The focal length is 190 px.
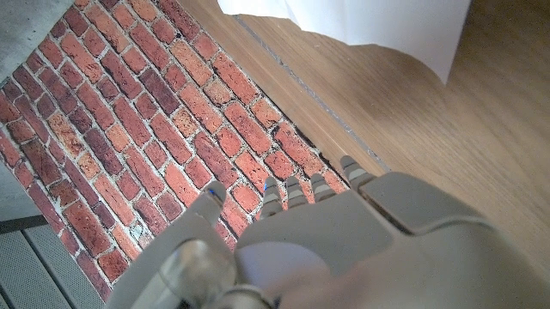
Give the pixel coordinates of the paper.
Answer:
(361, 26)

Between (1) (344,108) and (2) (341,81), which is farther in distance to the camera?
(1) (344,108)

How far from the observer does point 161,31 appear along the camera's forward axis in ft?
2.12

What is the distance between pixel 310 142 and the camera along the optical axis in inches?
22.55

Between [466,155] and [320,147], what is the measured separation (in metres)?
0.37

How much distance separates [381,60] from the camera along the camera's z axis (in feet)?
0.51

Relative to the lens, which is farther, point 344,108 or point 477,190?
point 344,108

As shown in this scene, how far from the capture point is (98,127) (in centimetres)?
65.5

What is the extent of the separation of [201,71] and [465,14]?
64.9 cm

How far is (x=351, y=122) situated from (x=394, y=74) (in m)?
0.12

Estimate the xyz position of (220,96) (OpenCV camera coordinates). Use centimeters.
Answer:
(-16.1, -18.5, 60.8)

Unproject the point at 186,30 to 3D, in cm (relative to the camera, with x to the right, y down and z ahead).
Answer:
(-28.3, -39.6, 63.6)

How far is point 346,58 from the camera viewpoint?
0.18 m

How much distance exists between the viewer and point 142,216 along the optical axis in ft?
2.04

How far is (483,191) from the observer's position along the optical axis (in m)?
0.17

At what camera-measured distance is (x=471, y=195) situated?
0.18 metres

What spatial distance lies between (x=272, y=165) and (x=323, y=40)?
0.41 meters

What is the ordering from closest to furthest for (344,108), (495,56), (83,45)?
(495,56)
(344,108)
(83,45)
